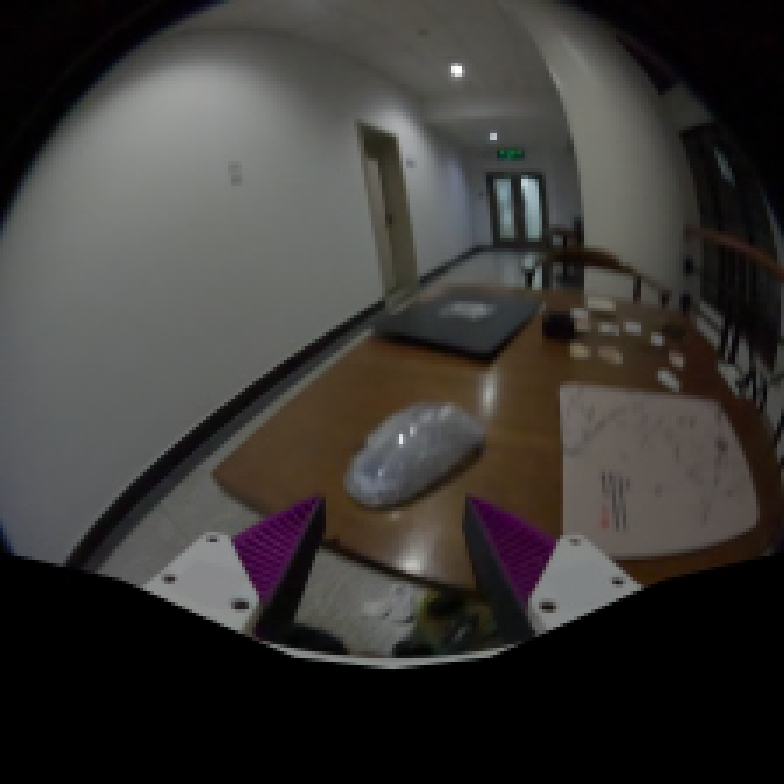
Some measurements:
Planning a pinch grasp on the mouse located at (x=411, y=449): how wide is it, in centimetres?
6.5 cm
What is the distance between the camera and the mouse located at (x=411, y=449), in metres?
0.228 m
